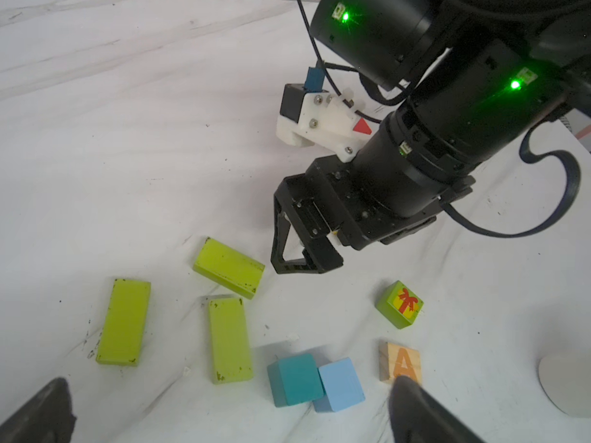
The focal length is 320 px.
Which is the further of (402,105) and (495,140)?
(402,105)

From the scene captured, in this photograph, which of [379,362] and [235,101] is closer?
[379,362]

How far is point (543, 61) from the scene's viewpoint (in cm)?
16.5

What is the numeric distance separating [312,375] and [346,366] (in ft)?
0.097

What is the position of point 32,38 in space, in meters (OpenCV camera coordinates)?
(-0.332, -0.217, 0.350)

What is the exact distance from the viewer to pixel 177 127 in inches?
14.24

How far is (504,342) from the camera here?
37.5cm

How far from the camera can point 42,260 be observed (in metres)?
0.243

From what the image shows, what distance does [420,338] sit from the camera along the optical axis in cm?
34.3

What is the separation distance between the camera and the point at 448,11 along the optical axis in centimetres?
16.8

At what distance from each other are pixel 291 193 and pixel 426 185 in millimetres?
83

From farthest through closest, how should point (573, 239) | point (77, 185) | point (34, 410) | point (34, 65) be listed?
1. point (573, 239)
2. point (34, 65)
3. point (77, 185)
4. point (34, 410)

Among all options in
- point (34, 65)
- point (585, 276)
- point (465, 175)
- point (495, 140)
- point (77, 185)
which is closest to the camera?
point (495, 140)

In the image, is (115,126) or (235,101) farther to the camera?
(235,101)

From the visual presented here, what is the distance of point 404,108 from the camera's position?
214 mm

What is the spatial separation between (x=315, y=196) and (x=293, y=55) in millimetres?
347

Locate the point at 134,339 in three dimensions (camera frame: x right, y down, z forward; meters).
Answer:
(-0.124, 0.085, 0.232)

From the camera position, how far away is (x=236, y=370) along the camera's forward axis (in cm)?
25.1

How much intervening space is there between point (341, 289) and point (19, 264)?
0.294m

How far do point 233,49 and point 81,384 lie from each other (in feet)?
1.432

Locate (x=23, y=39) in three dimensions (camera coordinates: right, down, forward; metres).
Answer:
(-0.341, -0.215, 0.345)

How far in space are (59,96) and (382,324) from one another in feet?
1.361

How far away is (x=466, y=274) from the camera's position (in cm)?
40.3
